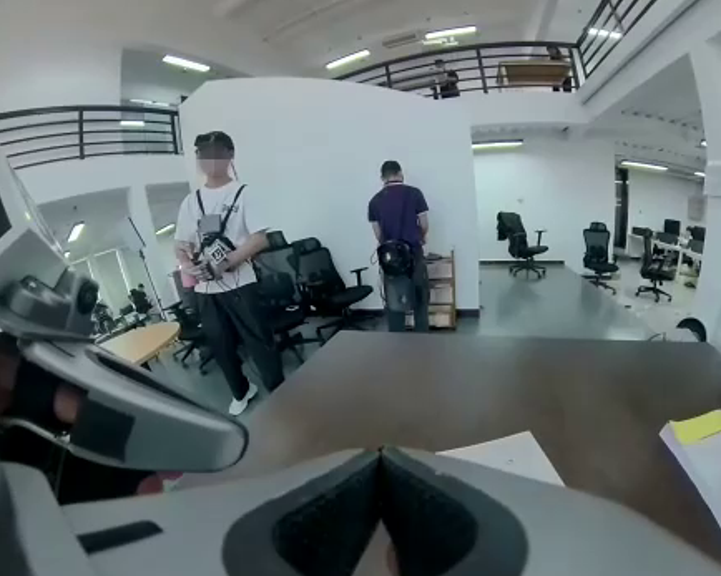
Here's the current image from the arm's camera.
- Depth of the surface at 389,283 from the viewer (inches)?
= 81
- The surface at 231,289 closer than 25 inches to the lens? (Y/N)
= N.
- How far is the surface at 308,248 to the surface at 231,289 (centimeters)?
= 142
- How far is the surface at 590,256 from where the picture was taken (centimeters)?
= 343
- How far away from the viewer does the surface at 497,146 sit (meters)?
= 4.03
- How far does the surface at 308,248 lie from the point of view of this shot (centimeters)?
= 281
